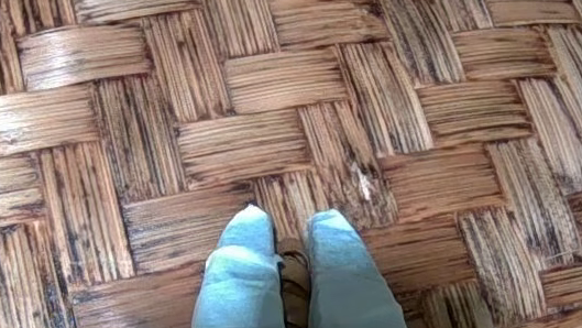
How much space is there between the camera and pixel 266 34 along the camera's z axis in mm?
149

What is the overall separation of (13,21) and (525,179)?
107mm

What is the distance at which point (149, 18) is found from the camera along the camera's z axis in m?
0.145

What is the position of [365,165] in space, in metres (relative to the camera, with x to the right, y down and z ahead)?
(0.015, 0.001, 0.145)

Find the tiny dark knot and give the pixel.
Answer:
(291, 270)

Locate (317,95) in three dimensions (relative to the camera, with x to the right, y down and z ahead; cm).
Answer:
(0.5, -1.3, 14.7)

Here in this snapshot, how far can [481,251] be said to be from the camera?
14.5cm

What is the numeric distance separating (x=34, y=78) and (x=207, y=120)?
0.034 metres

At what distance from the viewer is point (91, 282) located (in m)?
0.128

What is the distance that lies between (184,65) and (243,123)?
1.7 cm

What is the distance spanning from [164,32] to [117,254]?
4.6 cm

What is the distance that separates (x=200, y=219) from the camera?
13.5cm

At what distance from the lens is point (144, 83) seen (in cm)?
14.1

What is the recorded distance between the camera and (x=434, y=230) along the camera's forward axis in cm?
14.4

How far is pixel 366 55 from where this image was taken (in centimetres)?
15.2
